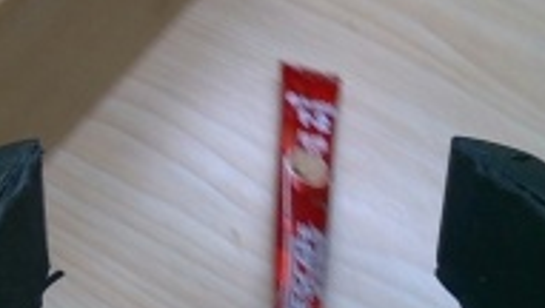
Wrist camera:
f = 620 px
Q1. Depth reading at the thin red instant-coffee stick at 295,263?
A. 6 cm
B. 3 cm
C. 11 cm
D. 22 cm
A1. D

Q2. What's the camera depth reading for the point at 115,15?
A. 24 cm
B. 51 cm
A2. A

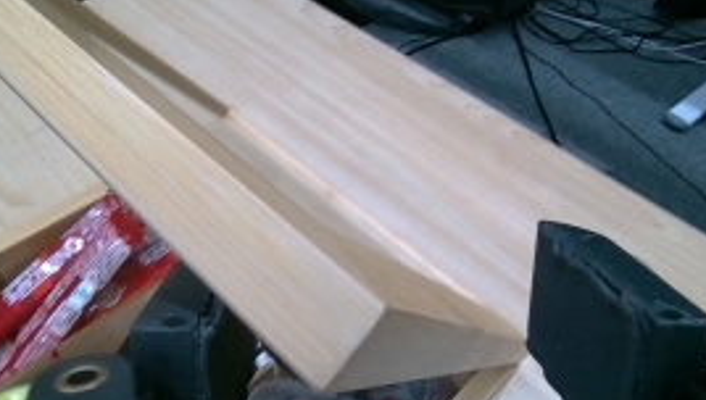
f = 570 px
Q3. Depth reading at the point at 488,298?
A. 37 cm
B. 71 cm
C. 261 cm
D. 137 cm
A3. A

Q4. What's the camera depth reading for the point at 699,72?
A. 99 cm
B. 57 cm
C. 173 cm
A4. C

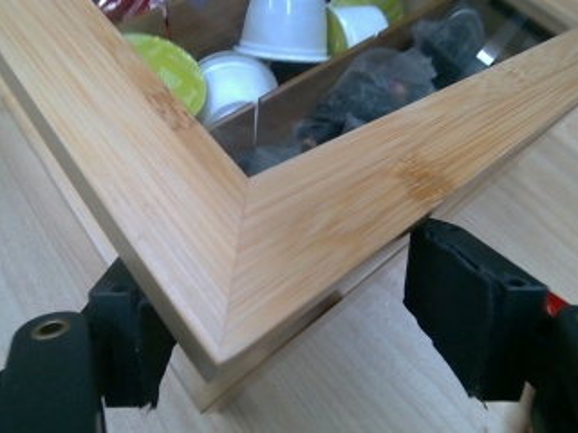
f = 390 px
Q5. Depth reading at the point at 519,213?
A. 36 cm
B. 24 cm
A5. B

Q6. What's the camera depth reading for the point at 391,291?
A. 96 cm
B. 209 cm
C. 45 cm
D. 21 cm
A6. D

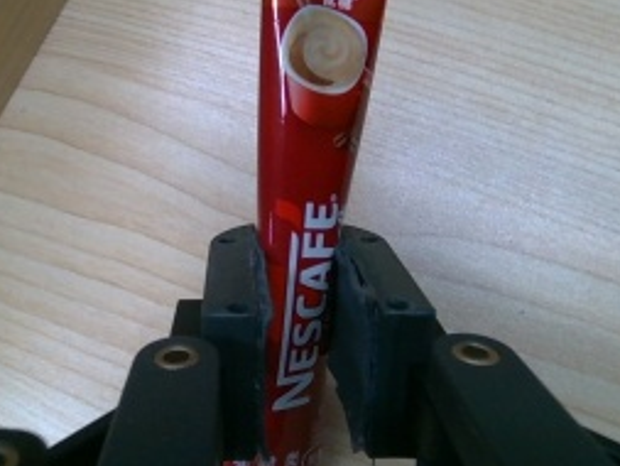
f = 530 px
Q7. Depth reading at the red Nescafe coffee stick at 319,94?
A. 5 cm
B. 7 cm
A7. B

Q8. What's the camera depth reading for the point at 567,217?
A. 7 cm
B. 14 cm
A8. B

